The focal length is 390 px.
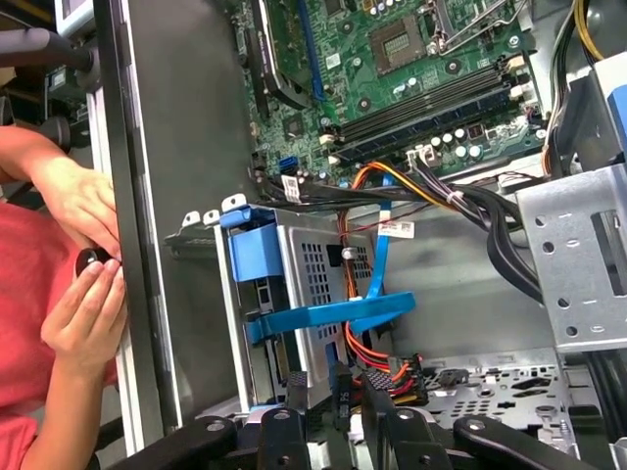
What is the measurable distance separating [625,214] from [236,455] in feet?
0.47

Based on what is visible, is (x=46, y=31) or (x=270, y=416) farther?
(x=46, y=31)

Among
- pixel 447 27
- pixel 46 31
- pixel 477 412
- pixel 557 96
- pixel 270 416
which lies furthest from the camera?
pixel 46 31

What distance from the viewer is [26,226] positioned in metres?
0.67

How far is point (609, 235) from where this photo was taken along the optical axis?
0.13 m

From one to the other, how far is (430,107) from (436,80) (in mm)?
25

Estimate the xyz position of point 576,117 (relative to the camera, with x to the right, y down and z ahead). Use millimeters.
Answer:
(122, -57, 177)

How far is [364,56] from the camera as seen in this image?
0.34 metres

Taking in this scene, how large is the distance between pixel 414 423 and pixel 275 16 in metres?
0.32

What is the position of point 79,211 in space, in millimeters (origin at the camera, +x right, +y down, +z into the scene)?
(-293, -36, 485)

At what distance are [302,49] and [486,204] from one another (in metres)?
0.22

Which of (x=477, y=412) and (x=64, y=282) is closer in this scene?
(x=477, y=412)

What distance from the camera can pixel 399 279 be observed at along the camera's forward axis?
0.34 metres

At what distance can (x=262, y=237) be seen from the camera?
0.695 feet

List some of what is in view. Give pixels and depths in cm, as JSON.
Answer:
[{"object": "perforated drive cage", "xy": [319, 274], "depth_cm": 24.6}]

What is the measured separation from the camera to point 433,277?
322mm

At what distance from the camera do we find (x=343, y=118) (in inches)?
13.65

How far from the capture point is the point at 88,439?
573 millimetres
